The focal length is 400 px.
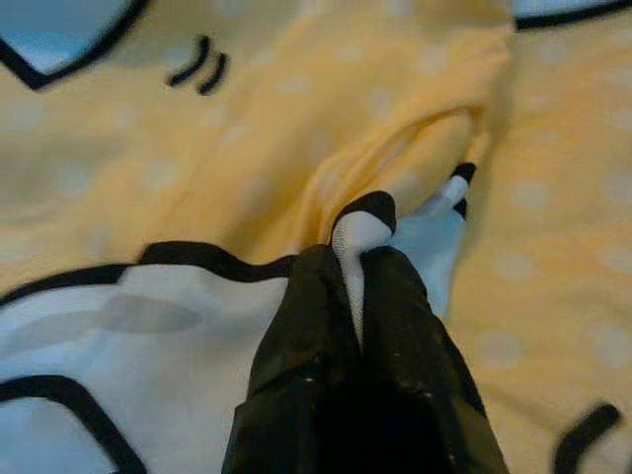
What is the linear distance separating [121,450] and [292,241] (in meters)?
0.06

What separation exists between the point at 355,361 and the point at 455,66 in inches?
4.08

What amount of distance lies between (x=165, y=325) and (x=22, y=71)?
10.2 cm

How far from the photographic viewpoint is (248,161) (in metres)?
0.11

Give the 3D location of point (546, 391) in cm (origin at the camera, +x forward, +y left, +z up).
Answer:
(10.2, -5.8, -4.0)

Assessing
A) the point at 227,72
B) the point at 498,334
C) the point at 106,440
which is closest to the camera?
the point at 106,440

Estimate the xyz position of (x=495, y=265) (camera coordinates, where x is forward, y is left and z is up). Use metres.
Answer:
(0.115, -0.051, -0.009)

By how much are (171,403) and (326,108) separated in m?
0.09

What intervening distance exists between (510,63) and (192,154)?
0.11 m

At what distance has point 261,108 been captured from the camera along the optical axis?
0.12 metres

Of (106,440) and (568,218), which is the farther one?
(568,218)

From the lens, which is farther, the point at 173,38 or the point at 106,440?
the point at 173,38

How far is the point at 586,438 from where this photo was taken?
0.10m

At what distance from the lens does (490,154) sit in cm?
12.3

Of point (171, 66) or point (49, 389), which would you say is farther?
point (171, 66)

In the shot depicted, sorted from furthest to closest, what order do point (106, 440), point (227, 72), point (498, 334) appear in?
point (227, 72) → point (498, 334) → point (106, 440)

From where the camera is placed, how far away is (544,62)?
138mm

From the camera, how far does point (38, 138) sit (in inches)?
4.92

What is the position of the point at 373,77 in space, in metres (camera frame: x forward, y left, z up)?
(0.126, -0.018, 0.049)

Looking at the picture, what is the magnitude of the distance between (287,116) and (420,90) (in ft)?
0.14

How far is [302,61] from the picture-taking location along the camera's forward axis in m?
0.13

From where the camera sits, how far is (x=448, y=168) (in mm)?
111

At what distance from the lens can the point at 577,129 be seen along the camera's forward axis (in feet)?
0.42
